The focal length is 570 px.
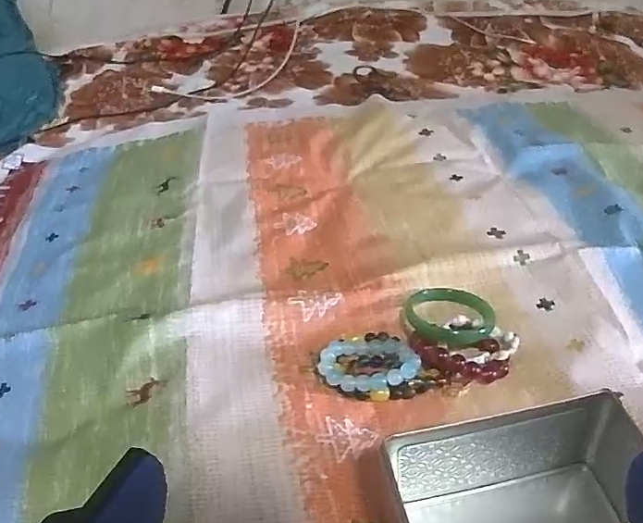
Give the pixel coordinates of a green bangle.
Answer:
[448,317]

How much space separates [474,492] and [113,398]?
0.263 meters

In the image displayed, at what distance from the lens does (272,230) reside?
0.567m

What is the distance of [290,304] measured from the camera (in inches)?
18.02

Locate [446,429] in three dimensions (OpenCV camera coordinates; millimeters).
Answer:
(65, 89, 285)

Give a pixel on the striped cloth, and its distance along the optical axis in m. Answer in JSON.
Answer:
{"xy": [217, 205], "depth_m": 0.611}

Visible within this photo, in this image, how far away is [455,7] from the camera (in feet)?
3.491

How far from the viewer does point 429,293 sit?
1.535 feet

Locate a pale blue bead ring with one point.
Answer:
[368, 368]

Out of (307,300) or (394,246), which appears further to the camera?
(394,246)

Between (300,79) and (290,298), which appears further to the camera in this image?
(300,79)

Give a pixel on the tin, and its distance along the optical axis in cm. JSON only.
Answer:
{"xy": [511, 511], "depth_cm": 29.5}

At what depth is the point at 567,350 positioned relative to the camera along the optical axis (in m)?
0.406

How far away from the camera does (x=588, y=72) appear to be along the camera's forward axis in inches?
36.62

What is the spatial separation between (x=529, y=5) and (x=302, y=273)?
0.919m

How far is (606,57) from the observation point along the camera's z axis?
95.8cm

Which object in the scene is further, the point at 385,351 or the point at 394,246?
the point at 394,246

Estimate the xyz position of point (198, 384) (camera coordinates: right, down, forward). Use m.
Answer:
(-0.091, 0.088, 0.401)

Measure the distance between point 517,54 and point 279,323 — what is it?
78.1 cm

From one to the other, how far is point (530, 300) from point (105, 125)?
27.14 inches

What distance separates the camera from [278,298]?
1.522 feet
